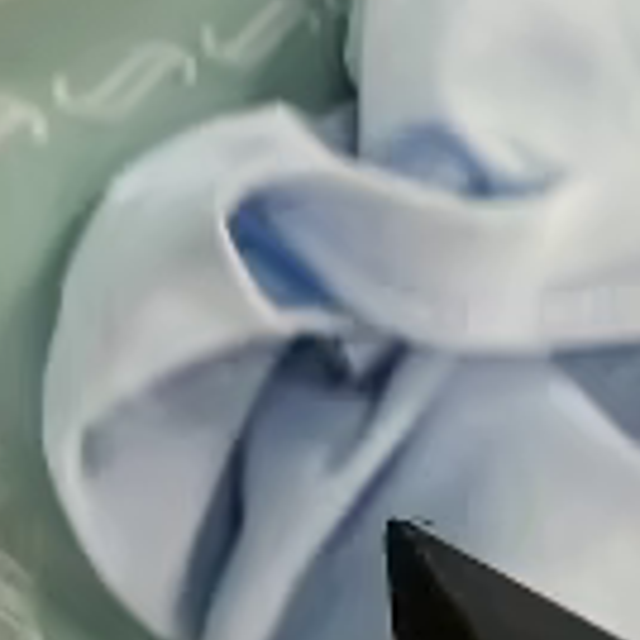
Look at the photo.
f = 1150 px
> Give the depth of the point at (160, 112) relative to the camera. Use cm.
21 cm
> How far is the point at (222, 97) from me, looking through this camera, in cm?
23 cm
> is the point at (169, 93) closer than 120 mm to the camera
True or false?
False
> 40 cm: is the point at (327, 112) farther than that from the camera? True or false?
False
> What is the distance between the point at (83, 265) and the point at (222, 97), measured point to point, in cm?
5 cm
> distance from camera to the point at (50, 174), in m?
0.20 m
